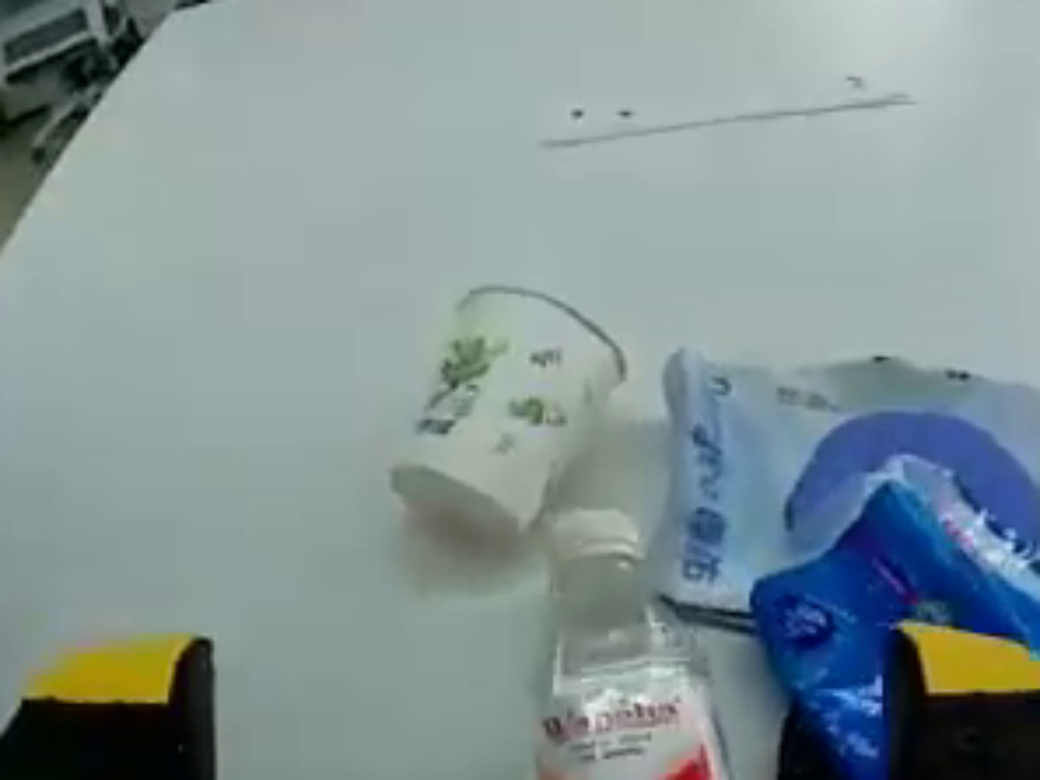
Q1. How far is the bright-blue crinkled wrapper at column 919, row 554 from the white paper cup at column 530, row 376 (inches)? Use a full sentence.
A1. The bright-blue crinkled wrapper at column 919, row 554 and the white paper cup at column 530, row 376 are 5.8 inches apart.

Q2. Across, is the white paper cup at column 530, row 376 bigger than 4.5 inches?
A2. No

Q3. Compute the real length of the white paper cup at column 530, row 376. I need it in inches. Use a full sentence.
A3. Tip to tip, the white paper cup at column 530, row 376 measures about 3.6 inches.

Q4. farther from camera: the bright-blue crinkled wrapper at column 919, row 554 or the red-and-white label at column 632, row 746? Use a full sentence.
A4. Of the bright-blue crinkled wrapper at column 919, row 554 and the red-and-white label at column 632, row 746, the one sitting further away is the bright-blue crinkled wrapper.

